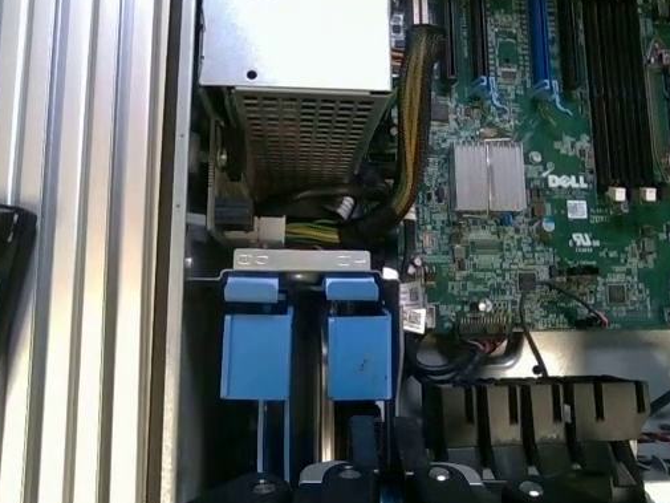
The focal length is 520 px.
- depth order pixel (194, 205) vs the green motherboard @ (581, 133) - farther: The green motherboard @ (581, 133).
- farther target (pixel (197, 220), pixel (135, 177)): Pixel (135, 177).
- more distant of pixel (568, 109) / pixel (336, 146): Pixel (568, 109).
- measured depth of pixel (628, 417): 23.3 centimetres.
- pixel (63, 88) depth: 32.7 centimetres.
